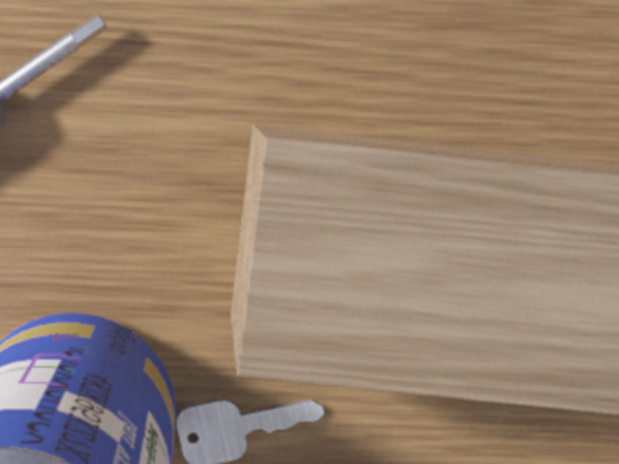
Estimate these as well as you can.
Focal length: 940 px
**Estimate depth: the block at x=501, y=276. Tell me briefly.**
Somewhere near 9.6 inches.

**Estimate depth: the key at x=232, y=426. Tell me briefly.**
Somewhere near 12.1 inches.

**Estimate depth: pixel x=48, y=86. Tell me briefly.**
Somewhere near 11.3 inches.

